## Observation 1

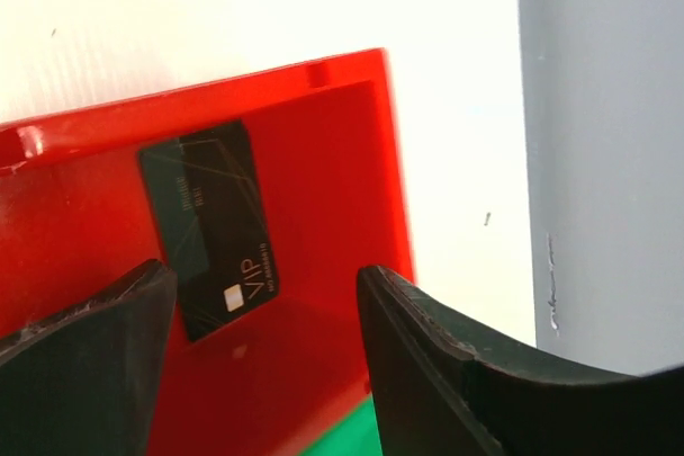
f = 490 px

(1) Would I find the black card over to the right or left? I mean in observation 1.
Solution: Left.
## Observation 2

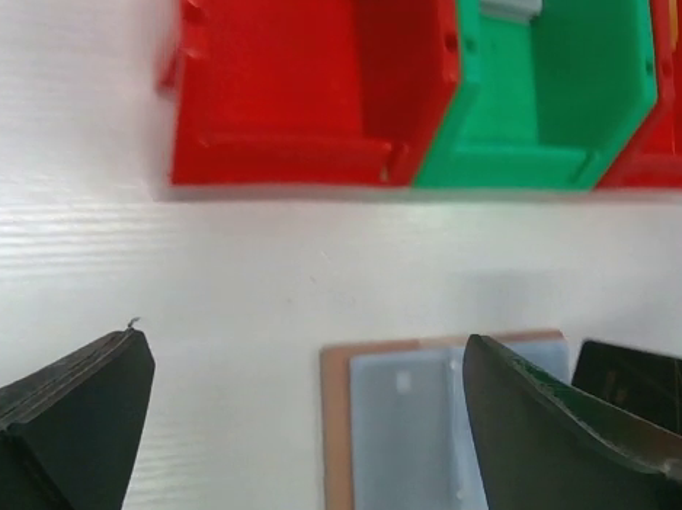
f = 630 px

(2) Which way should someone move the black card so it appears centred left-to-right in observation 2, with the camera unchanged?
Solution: Left.
